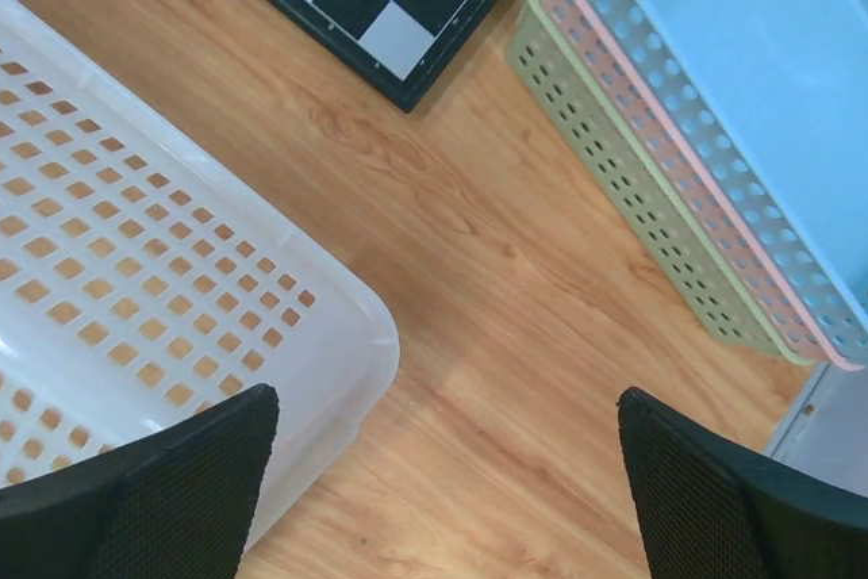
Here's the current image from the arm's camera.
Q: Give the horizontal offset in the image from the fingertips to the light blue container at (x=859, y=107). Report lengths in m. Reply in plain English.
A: With respect to the gripper tips, the lateral displacement of the light blue container at (x=859, y=107) is 0.270 meters right.
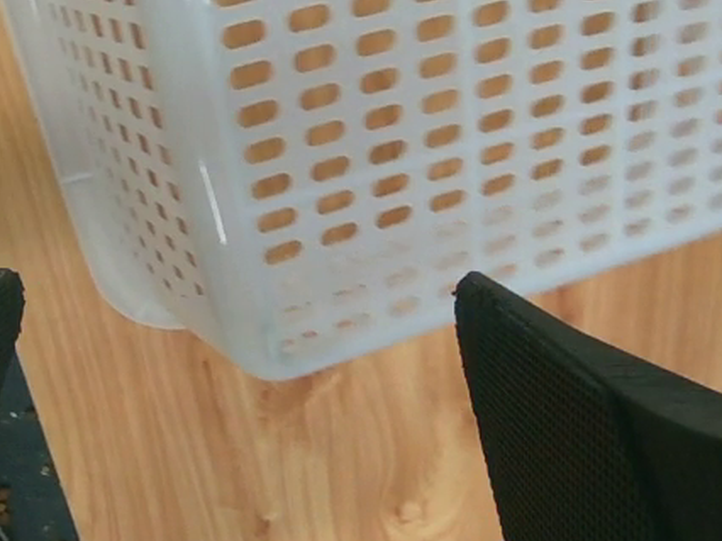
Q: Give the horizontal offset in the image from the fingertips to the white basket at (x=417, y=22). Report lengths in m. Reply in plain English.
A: With respect to the gripper tips, the lateral displacement of the white basket at (x=417, y=22) is 0.042 meters right.
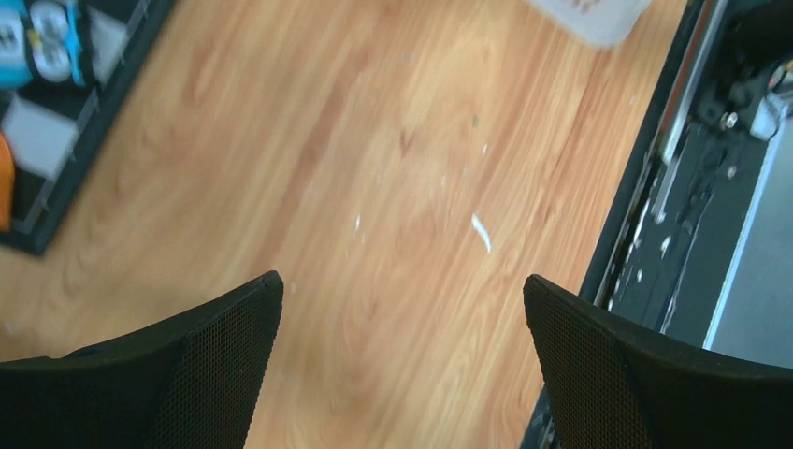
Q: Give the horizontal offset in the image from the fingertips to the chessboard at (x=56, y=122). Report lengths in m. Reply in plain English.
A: With respect to the gripper tips, the lateral displacement of the chessboard at (x=56, y=122) is 0.224 meters left.
